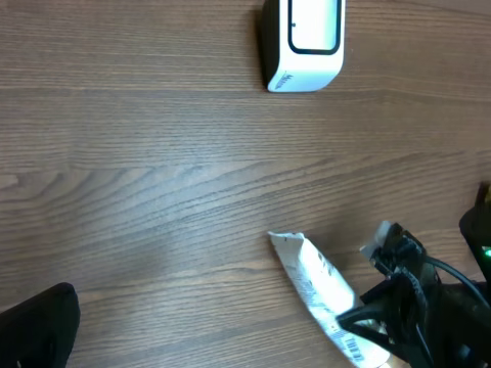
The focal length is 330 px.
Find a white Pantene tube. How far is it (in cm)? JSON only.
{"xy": [325, 292], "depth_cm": 36.7}
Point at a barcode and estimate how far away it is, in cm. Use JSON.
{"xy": [349, 341], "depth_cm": 39.6}
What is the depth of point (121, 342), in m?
0.337
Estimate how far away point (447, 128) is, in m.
0.547
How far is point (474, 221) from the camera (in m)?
0.267
